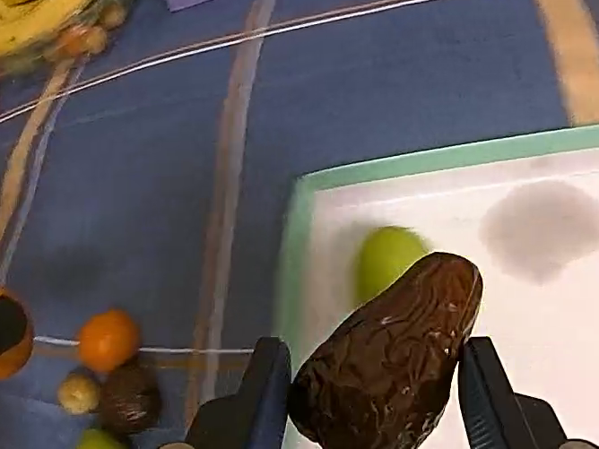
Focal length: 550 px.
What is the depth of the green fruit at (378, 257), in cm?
22.9
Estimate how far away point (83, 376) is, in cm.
27.4
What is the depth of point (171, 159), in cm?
34.4
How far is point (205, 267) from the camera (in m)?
0.296
